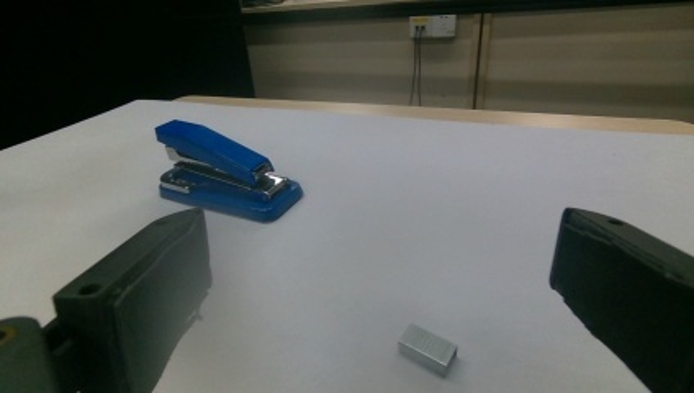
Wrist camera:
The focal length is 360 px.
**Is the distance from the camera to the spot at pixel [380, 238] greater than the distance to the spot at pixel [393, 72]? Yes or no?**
No

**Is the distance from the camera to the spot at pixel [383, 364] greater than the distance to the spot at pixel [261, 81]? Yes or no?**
No

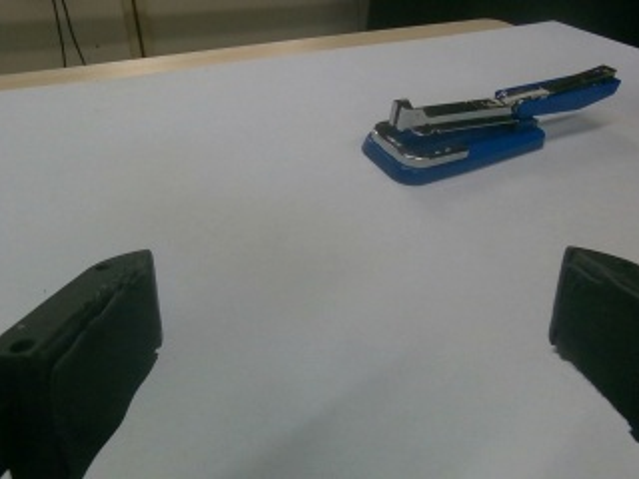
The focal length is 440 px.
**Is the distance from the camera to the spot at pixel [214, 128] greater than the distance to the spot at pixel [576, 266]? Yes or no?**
Yes

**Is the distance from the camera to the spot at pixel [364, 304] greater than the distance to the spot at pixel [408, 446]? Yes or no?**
Yes

